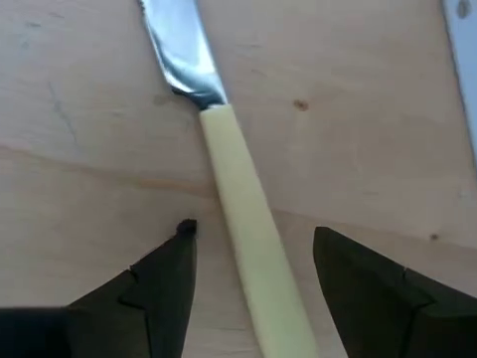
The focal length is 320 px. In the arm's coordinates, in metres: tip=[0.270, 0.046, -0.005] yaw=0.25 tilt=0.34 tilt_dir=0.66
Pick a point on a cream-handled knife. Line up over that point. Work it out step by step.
Cream-handled knife: pixel (243, 215)
Where the gripper would land: (251, 238)
Error right in the image ≈ -0.004 m
Error up in the image ≈ 0.009 m
Image right, in the arm's axes = (cos(yaw), sin(yaw)) = (cos(0.25), sin(0.25)) = (0.969, 0.247)
Image up, in the arm's axes = (-sin(yaw), cos(yaw)) = (-0.247, 0.969)
Move = error right × image right + error up × image up = -0.004 × (0.969, 0.247) + 0.009 × (-0.247, 0.969) = (-0.006, 0.008) m
New position = tip + move = (0.270, 0.046) + (-0.006, 0.008) = (0.264, 0.054) m
Length of the move = √((-0.006)² + 0.008²) = 0.010 m
Lined up already (within 0.02 m)? 0.010 < 0.02, so yes
